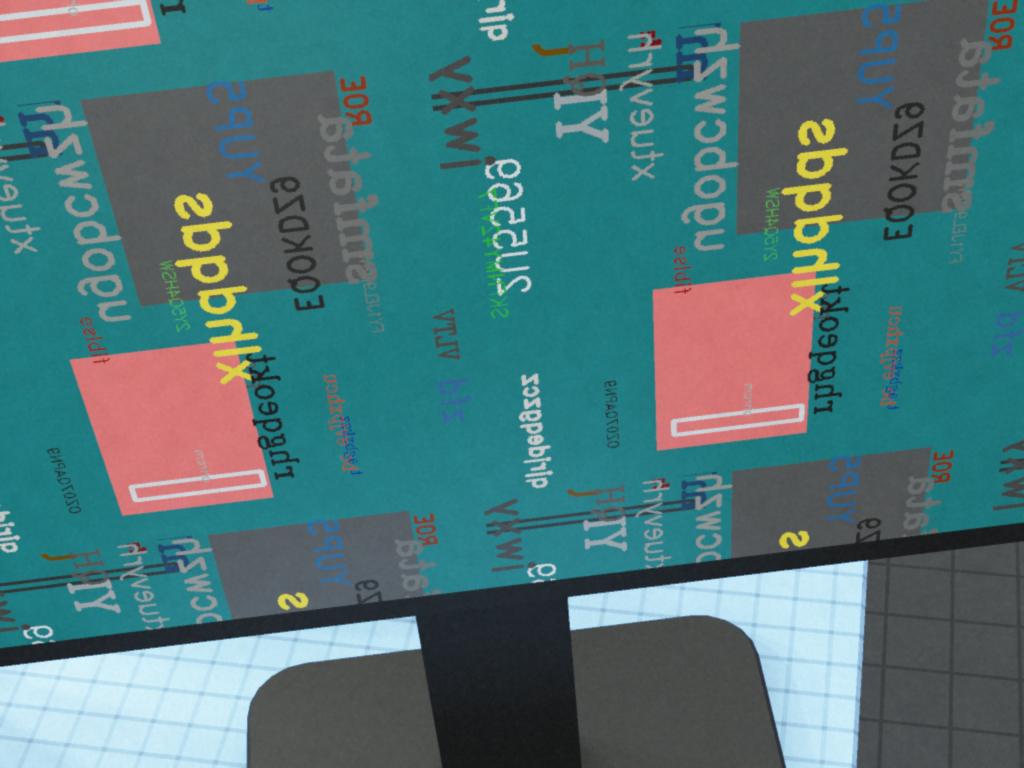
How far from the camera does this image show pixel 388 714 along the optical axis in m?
0.763

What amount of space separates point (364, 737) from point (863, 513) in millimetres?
251

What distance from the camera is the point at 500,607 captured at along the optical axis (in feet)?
2.127

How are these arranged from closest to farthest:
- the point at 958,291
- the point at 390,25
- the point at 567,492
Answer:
the point at 390,25, the point at 958,291, the point at 567,492

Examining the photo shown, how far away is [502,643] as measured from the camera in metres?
0.663

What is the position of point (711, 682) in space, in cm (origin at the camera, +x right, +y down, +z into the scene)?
(8.4, 12.6, 76.2)

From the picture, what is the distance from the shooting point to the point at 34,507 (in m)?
0.575

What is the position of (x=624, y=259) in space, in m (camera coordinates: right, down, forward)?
(0.033, -0.036, 0.527)

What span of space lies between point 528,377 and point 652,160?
0.287 feet

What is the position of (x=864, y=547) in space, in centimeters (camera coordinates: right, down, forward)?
(12.3, 5.7, 63.0)

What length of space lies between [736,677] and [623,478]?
0.666 feet

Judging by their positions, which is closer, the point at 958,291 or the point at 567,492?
the point at 958,291

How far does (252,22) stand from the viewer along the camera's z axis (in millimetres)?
459

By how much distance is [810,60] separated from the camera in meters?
0.484

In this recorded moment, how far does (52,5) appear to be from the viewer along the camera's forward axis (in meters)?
0.450

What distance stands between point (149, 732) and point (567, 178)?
1.258 ft

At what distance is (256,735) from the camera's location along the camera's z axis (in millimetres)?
760

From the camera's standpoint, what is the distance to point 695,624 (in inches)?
30.89

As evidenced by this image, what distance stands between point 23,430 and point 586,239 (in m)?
0.182

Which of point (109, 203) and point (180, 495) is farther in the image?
point (180, 495)

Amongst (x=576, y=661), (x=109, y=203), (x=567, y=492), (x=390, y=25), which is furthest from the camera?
(x=576, y=661)

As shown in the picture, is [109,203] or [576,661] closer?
[109,203]

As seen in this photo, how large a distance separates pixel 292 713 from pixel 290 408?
0.251 m
